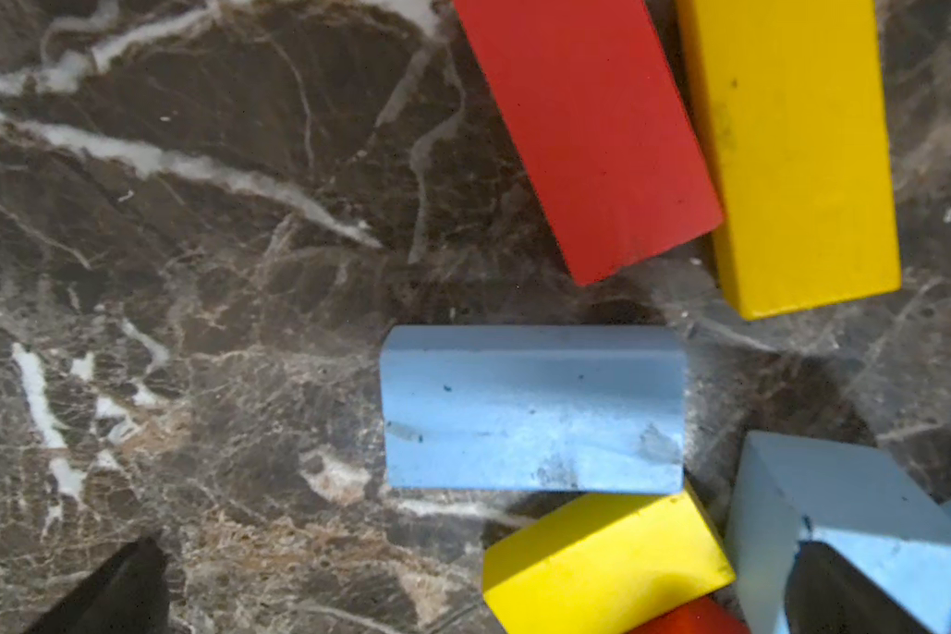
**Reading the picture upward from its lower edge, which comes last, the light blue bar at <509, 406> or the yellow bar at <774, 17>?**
the yellow bar

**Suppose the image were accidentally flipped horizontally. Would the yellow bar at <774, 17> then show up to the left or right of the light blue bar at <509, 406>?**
left

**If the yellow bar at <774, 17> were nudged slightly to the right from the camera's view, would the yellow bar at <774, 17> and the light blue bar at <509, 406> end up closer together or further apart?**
further apart

